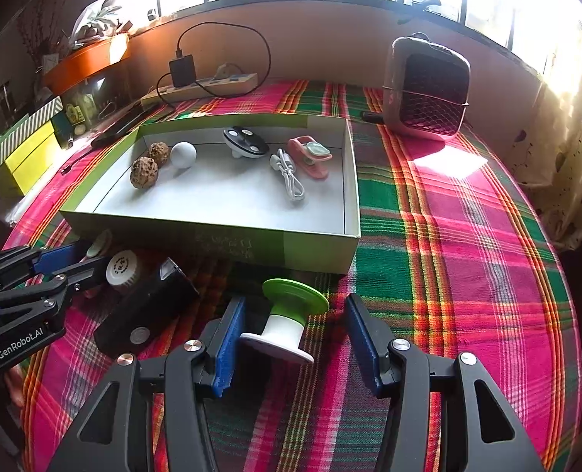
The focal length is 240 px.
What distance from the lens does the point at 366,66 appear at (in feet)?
1.269

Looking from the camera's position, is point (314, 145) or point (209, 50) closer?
point (314, 145)

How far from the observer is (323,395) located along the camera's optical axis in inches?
3.77

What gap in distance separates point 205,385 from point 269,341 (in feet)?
0.106

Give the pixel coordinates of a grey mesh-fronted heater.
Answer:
(426,88)

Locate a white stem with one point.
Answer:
(245, 140)

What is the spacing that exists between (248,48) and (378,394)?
58.6cm

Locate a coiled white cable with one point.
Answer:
[288,173]

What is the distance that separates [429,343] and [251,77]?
0.472 metres

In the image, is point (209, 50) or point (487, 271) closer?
point (487, 271)

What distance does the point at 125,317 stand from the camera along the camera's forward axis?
93 mm

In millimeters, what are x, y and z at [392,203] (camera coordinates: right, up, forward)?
(83, 27, 181)

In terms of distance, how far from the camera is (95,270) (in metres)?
0.117

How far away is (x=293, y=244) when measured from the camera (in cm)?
12.0

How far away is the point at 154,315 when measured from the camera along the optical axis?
10.3cm

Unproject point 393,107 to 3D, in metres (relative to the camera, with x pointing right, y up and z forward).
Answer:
(0.122, 0.155, 0.235)

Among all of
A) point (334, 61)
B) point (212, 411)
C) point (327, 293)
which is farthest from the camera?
point (334, 61)

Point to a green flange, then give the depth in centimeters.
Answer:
[285,320], 9.8 centimeters

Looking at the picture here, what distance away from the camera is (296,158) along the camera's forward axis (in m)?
0.202

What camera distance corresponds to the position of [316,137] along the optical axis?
221mm

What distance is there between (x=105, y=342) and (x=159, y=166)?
0.602 ft
